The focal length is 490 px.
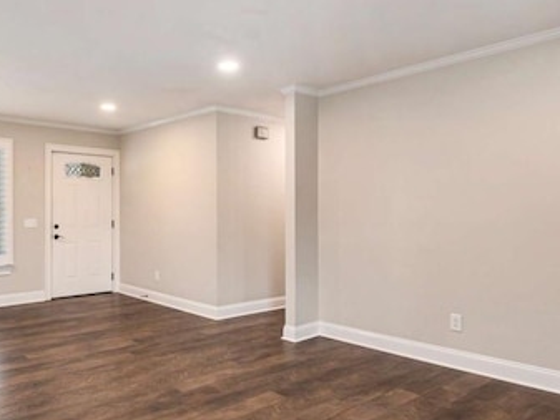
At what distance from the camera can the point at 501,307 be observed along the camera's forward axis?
3.86 metres

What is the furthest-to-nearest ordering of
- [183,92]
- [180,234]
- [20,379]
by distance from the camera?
1. [180,234]
2. [183,92]
3. [20,379]

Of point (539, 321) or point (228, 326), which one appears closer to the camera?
point (539, 321)

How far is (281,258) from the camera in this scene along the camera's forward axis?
20.8ft

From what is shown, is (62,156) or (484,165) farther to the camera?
(62,156)

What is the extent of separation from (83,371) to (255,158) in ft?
10.6

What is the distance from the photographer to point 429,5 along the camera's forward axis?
3.10 metres

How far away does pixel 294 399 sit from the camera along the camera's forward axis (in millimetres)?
3299

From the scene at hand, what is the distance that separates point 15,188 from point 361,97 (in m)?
4.48

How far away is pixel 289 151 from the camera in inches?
193

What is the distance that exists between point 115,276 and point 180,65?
4152 mm

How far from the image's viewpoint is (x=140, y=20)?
3.14 m

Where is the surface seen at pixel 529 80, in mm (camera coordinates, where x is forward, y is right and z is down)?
(3741, 1750, -921)

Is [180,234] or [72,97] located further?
[180,234]

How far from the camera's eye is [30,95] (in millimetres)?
4983

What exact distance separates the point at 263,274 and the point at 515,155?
10.5ft

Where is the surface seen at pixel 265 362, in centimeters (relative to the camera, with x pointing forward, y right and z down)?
(406, -14, 127)

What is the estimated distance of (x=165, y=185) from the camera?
6.36 m

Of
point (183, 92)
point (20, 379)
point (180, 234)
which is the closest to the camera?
point (20, 379)

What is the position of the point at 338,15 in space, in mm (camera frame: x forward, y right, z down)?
(3201, 351, -1232)

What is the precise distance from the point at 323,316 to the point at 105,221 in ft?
12.3

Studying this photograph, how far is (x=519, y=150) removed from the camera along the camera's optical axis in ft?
12.4

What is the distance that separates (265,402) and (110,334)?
227 cm
